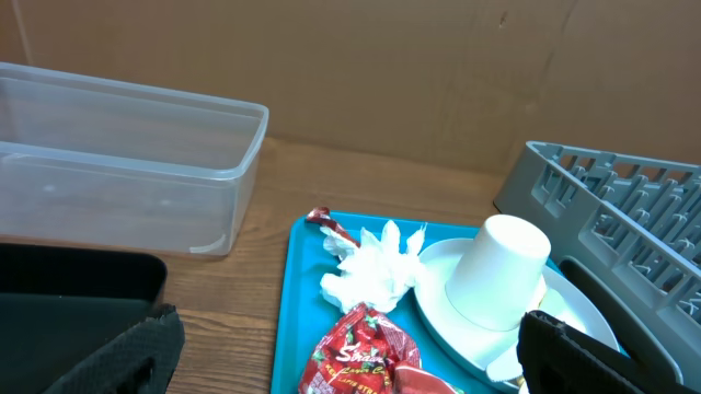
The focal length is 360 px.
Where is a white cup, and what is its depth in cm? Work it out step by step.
Pixel: (495, 278)
Edges: (471, 320), (533, 225)
Span in pixels = √((533 - 471)² + (320 - 225)²) = 113 px
True span ≈ 10.0 cm
Depth = focal length · true span / span in pixels = 360 · 10.0 / 113 = 31.9 cm
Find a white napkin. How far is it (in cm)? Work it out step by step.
Pixel: (380, 271)
Edges: (338, 267), (423, 267)
Span in pixels = 423 - 338 = 85 px
True span ≈ 7.4 cm
Depth = focal length · true span / span in pixels = 360 · 7.4 / 85 = 31.3 cm
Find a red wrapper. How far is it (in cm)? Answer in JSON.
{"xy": [366, 345], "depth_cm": 26.0}
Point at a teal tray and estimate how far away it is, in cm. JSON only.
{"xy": [310, 315], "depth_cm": 29.5}
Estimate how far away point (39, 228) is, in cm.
30.8
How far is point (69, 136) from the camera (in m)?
0.421
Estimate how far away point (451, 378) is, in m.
0.270
